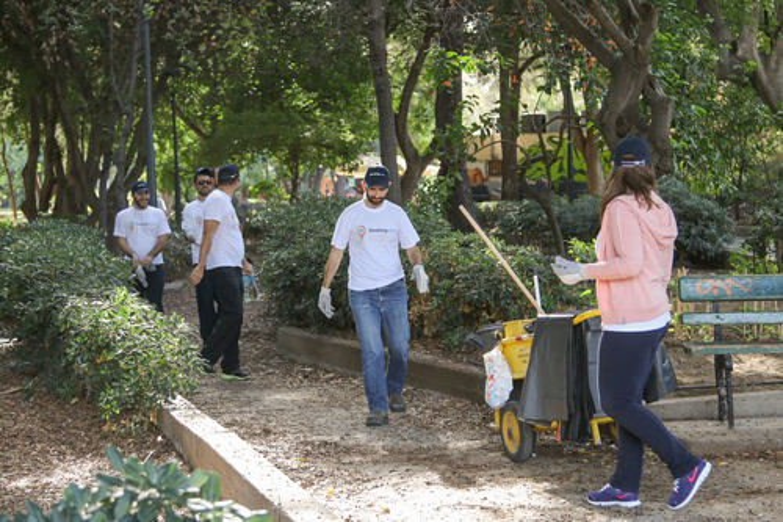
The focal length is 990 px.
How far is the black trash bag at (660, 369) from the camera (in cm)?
547.3
